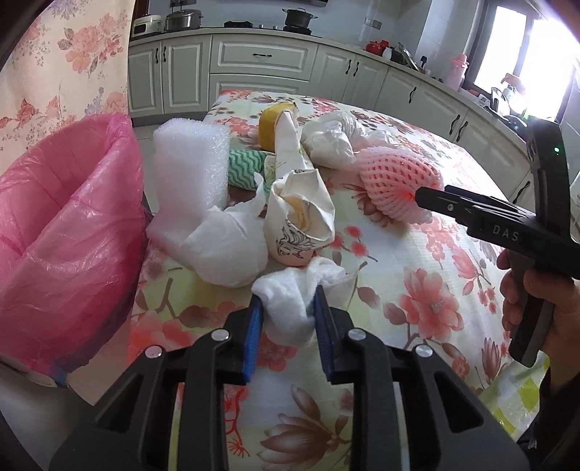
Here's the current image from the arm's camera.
farther from camera (pixel column 402, row 74 vs pixel column 252, row 177): pixel column 402, row 74
farther from camera (pixel column 112, row 316 vs pixel column 251, row 71): pixel column 251, row 71
farther from camera (pixel column 283, row 305 vs pixel column 430, row 194): pixel column 430, row 194
depth to pixel column 270, row 169: 20 cm
straight-line distance pixel column 402, row 74 to pixel column 270, row 169: 164 cm
